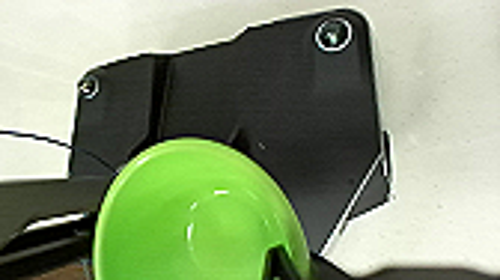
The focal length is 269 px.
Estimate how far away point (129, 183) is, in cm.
15.9
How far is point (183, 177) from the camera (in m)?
0.167
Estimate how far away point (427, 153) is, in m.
0.616
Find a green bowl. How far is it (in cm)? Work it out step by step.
Location: (195, 215)
Opposite edges: (102, 208), (292, 208)
Size in pixels = 292 - 102 = 190 px
True size: about 11.1 cm
Distance from the camera = focal length * true size / size in pixels = 269 * 11.1 / 190 = 15.7 cm
